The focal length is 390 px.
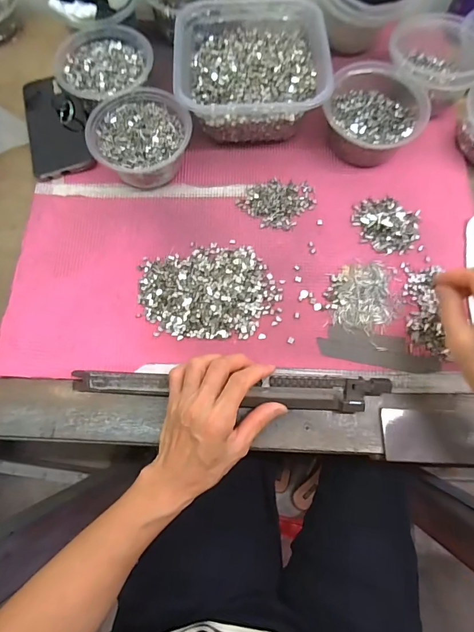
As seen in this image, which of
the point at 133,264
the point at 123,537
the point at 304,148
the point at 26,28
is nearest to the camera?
the point at 123,537

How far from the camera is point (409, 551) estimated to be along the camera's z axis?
1.626 ft

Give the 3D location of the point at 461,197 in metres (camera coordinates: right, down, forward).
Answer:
(0.262, -0.138, 0.454)

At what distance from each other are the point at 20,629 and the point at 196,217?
41.3 cm

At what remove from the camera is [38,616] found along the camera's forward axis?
312mm

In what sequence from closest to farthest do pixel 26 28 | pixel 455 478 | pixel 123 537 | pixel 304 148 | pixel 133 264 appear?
pixel 123 537
pixel 133 264
pixel 304 148
pixel 26 28
pixel 455 478

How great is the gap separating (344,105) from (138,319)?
0.353m

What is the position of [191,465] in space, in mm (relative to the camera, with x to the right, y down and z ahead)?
(-40, 132, 342)

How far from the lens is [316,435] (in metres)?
0.388

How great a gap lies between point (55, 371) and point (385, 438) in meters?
0.339

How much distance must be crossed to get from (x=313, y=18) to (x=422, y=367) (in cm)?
42.3

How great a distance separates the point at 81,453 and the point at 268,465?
620 mm

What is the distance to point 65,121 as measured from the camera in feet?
1.603

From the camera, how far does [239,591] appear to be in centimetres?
50.6

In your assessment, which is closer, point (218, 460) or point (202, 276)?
point (218, 460)

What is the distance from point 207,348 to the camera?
0.405 m

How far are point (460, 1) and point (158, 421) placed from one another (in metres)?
0.654

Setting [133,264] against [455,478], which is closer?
[133,264]

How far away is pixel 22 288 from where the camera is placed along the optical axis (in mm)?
431

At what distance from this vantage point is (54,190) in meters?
0.473

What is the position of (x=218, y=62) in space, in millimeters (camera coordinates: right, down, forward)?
(-22, -306, 470)

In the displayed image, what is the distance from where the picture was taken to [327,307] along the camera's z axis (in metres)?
0.416

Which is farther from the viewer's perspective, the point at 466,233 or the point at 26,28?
the point at 26,28
